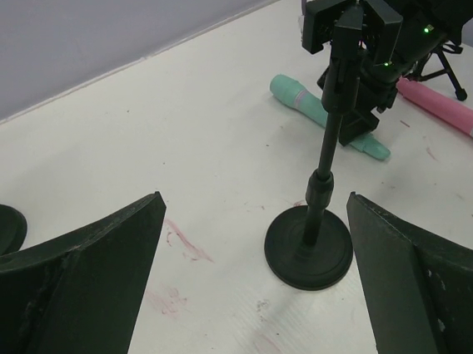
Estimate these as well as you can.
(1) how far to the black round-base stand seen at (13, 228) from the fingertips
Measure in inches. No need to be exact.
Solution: 17
